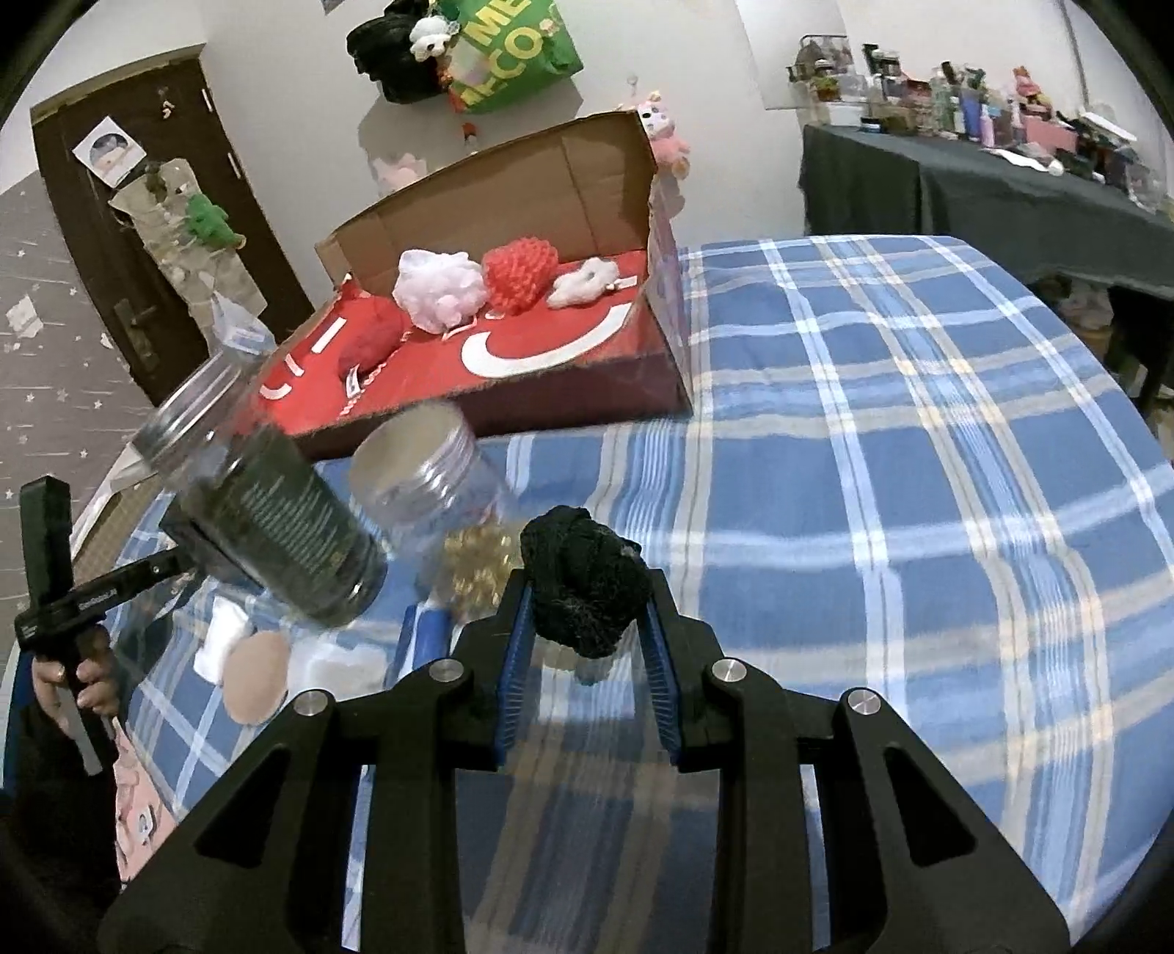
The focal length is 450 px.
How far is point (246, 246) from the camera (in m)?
1.188
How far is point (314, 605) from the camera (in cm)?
17.2
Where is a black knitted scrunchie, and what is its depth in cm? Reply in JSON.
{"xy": [588, 574], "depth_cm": 10.1}
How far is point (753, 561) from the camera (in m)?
0.146
